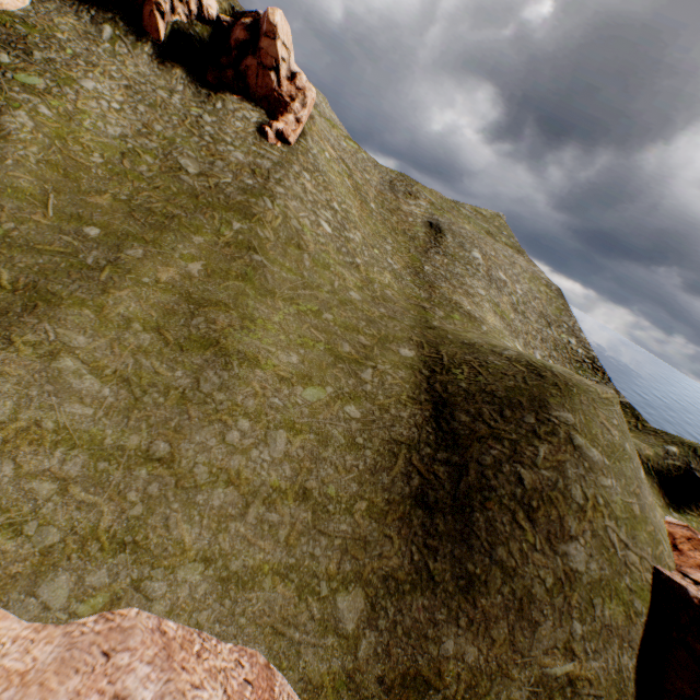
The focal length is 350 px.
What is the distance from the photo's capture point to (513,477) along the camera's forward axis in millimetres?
17750

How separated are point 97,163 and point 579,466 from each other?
35.1 metres

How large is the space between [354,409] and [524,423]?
964 centimetres

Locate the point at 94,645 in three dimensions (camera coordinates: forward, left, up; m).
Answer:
(10.43, 7.61, -8.82)

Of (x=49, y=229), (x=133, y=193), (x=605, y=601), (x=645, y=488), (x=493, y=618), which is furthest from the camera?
(x=133, y=193)

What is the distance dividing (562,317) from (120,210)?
5384 centimetres

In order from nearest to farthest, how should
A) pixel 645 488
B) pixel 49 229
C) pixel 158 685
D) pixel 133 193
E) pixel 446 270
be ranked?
pixel 158 685
pixel 49 229
pixel 645 488
pixel 133 193
pixel 446 270

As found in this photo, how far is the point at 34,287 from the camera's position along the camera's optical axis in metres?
16.8

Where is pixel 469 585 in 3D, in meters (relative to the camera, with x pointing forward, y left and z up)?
(15.15, -5.18, -10.20)

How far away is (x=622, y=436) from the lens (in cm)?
2106

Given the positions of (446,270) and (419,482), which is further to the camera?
(446,270)

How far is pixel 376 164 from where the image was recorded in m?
58.4

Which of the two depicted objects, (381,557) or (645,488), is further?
(645,488)

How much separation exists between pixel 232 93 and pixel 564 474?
43.3 metres

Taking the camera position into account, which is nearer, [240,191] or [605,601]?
[605,601]

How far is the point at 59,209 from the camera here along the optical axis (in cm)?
2042

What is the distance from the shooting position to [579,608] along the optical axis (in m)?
15.6

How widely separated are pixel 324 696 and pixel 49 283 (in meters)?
21.4

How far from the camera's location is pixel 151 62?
31.9 meters

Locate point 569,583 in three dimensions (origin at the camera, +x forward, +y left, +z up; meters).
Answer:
(15.90, -9.96, -10.61)

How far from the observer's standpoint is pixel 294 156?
34969 mm

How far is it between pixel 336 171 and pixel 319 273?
68.3 feet

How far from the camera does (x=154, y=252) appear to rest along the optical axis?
21.0 meters
